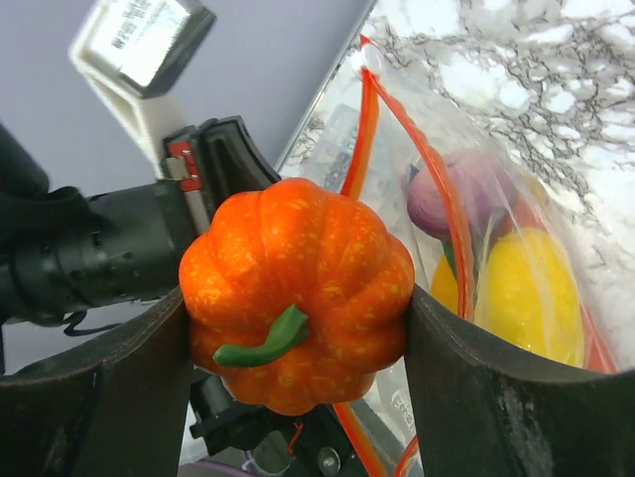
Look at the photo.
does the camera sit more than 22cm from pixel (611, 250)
Yes
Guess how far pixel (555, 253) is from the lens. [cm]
25.2cm
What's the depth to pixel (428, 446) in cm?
10.8cm
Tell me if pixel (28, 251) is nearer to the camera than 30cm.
Yes
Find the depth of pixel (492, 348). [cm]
8.3cm
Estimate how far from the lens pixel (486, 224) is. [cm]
26.3cm
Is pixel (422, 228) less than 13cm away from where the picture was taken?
No
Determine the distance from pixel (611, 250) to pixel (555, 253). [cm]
10.6cm
